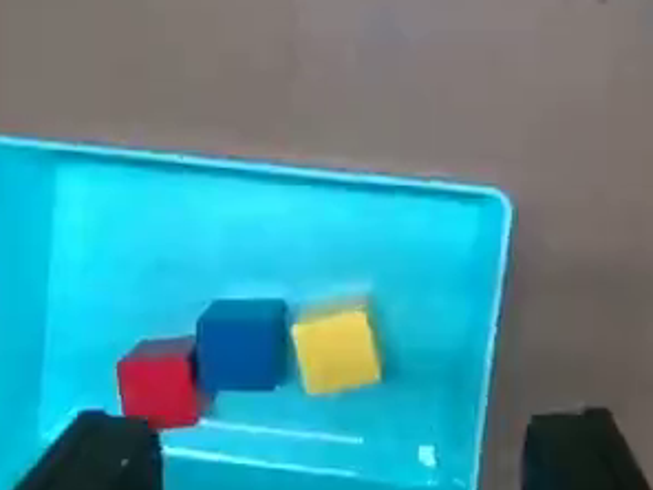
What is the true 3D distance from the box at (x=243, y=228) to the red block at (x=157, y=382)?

approximately 11.6 centimeters

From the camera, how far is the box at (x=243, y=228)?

approximately 60.4 centimeters

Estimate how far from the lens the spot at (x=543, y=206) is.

approximately 57.8 centimeters

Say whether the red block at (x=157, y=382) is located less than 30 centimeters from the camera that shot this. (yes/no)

no

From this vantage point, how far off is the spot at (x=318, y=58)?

approximately 57.8 centimeters

